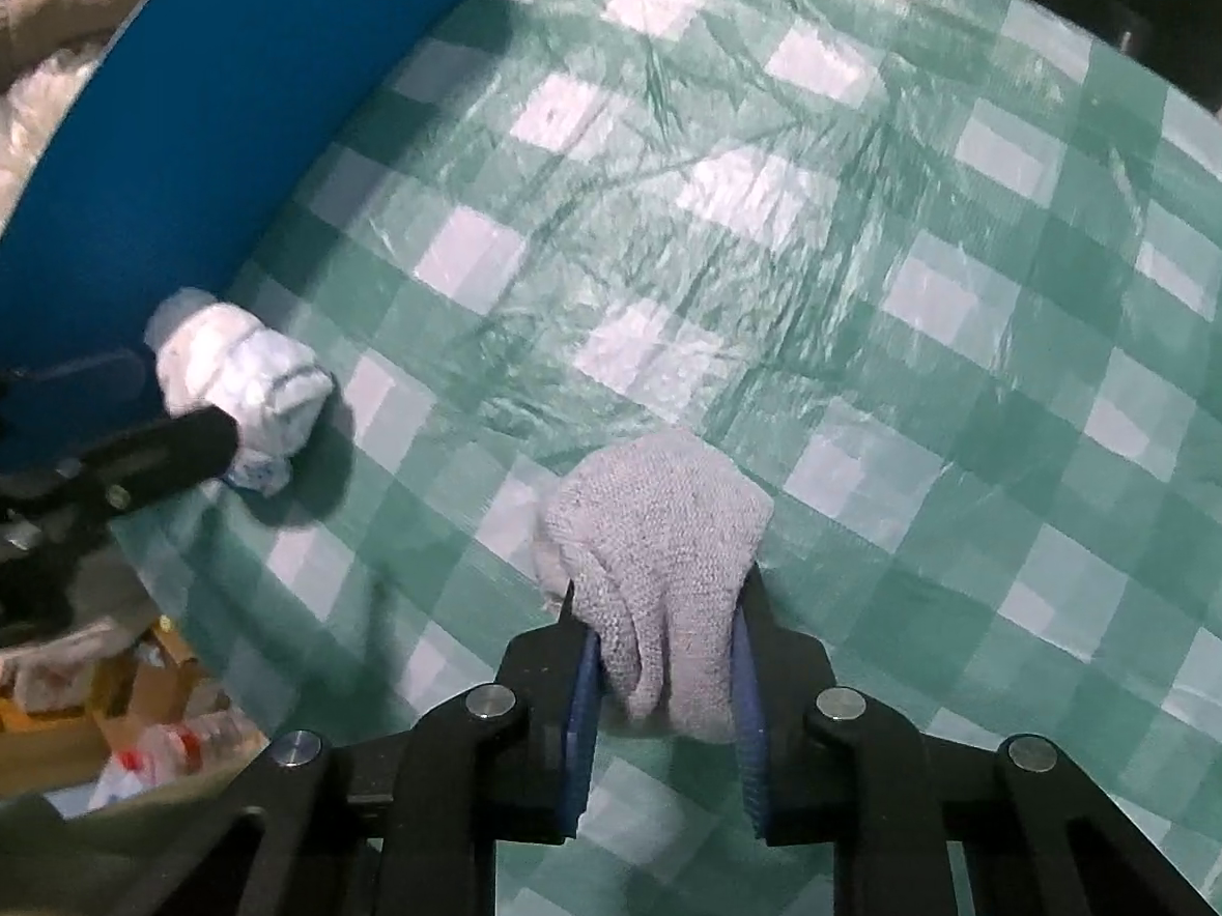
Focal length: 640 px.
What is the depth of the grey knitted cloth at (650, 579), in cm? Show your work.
Physical span ≈ 3.7 cm
Endpoints: (532, 560), (739, 594)
Span in the image = √((739 - 532)² + (594 - 560)²) = 210 px
Distance = focal length · physical span / span in the image = 640 · 3.7 / 210 = 11.3 cm
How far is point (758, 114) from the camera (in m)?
0.188
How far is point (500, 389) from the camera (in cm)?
18.8
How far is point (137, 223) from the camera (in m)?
0.164
